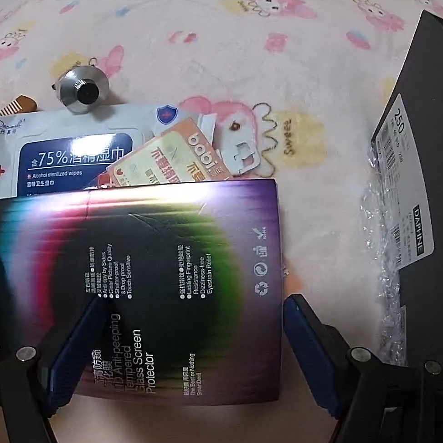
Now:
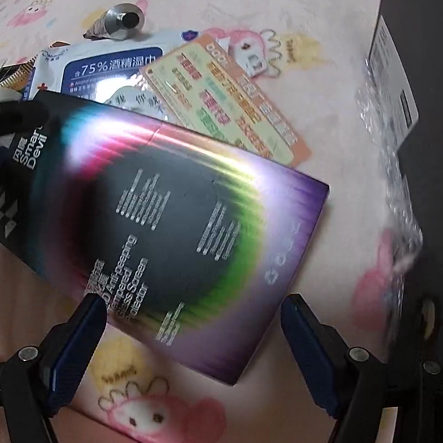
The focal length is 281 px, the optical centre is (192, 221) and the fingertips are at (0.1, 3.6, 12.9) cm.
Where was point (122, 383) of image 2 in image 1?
out of view
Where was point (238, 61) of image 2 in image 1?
[224, 155]
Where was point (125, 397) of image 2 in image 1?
out of view
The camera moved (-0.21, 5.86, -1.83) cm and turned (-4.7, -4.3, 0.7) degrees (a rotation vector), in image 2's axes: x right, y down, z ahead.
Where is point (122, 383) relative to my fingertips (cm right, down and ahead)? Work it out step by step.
Same point in image 1: out of view, so can't triangulate
Depth by eye ~ 14.1 cm
Right of the camera ~ -4.1 cm
Down from the camera ~ 9.4 cm
From the fingertips = (right, down, depth) - fingertips = (-4.1, 9.4, 14.1) - (0.1, 3.6, 12.9) = (-4.2, 5.8, 1.2) cm
Would closing now pinch that exact spot? no
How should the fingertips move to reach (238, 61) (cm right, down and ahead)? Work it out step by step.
Same point in image 1: (224, 155)
Lens distortion: too large to triangulate
Depth by eye ~ 17.5 cm
Right of the camera ~ 3.2 cm
Down from the camera ~ -11.4 cm
From the fingertips = (right, down, depth) - fingertips = (3.2, -11.4, 17.5) - (0.1, 3.6, 12.9) = (3.1, -15.0, 4.6) cm
Would closing now pinch that exact spot? no
